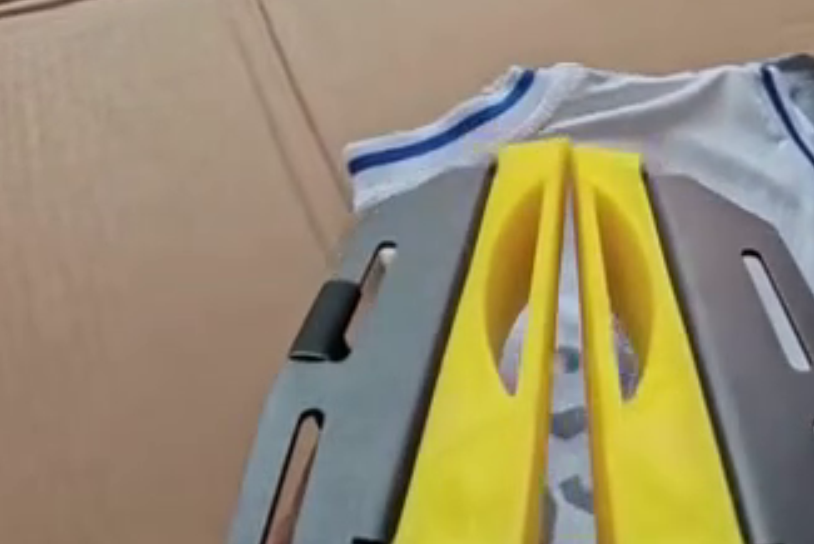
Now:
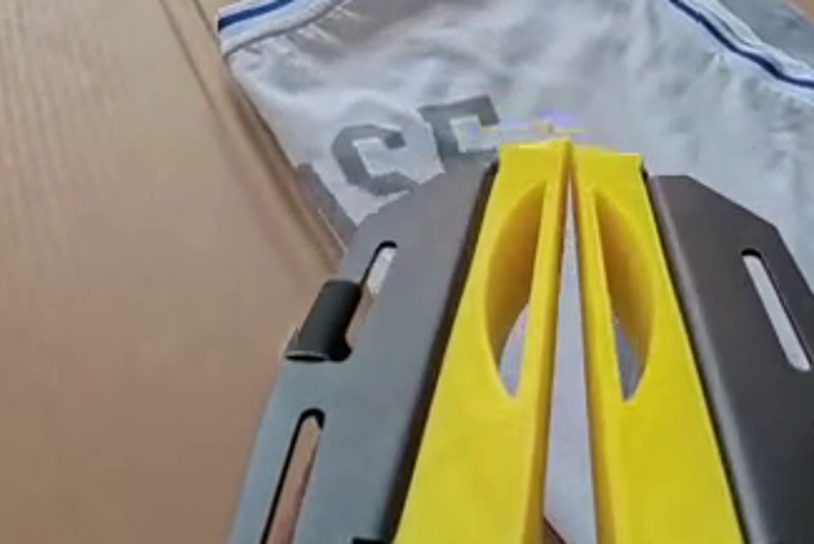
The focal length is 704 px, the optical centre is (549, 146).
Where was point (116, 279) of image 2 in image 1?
[213, 494]
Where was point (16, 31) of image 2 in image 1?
[63, 89]
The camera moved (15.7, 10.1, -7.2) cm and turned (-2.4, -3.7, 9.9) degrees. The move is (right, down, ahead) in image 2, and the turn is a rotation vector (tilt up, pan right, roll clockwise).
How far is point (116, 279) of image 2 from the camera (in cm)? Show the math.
Match in image 1: (213, 494)
Lens distortion: too large to triangulate
Depth by eye ≈ 39.2 cm
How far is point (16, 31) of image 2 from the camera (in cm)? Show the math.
Match in image 1: (63, 89)
Lens distortion: too large to triangulate
Depth by eye ≈ 51.3 cm
